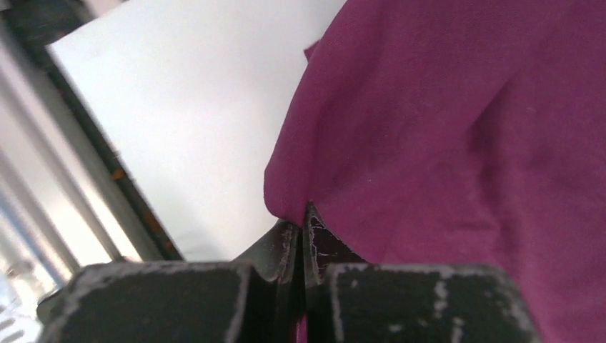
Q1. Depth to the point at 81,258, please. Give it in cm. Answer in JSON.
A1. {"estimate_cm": 21.4}

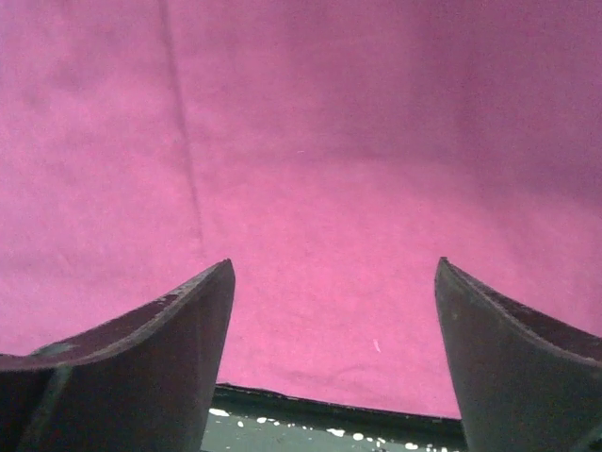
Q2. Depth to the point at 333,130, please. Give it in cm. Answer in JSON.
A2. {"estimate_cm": 19.8}

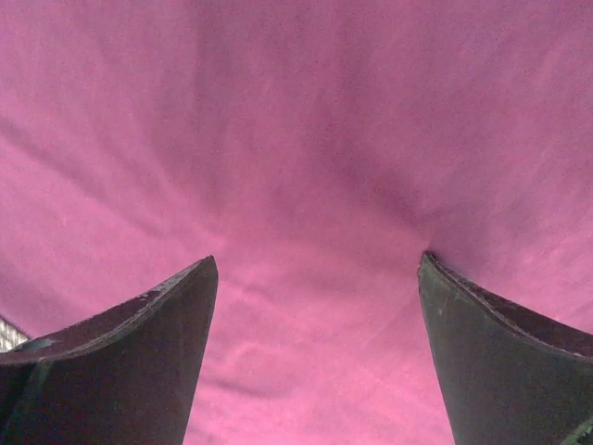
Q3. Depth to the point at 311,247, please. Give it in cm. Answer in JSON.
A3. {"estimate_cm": 16.3}

